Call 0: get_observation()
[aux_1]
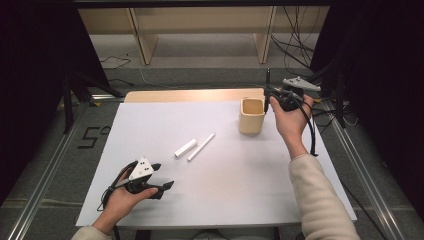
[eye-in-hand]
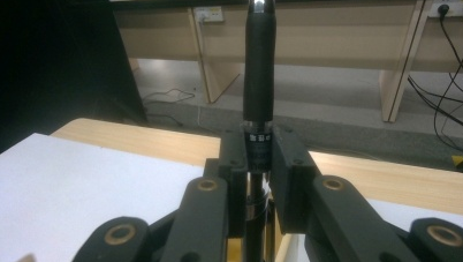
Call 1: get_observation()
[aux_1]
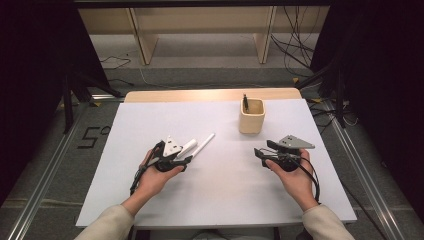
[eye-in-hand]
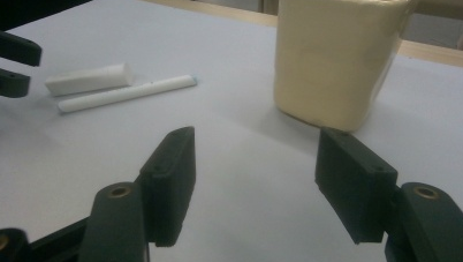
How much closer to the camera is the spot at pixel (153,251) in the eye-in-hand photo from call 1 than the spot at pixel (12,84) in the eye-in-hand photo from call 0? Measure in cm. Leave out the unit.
88.8
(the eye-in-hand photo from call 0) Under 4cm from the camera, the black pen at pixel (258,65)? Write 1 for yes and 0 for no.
0
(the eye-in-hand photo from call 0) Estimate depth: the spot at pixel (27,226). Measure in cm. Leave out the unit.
34.2
